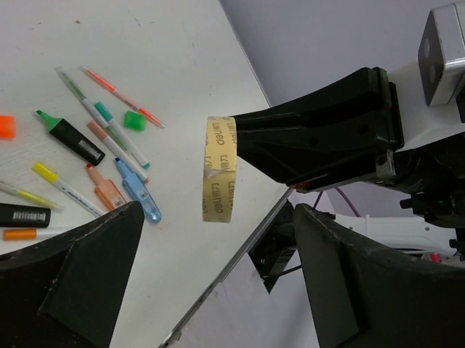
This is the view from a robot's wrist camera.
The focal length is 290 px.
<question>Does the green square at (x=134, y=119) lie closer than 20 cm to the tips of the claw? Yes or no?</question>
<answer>no</answer>
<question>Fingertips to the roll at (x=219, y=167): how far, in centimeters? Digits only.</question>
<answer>2.4</answer>
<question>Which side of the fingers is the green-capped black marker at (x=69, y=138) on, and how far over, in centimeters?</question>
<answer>left: 20.7</answer>
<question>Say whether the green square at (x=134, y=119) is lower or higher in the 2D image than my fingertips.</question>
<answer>higher</answer>
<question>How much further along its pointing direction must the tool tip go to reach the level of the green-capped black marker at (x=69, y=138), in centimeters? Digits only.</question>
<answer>19.6</answer>
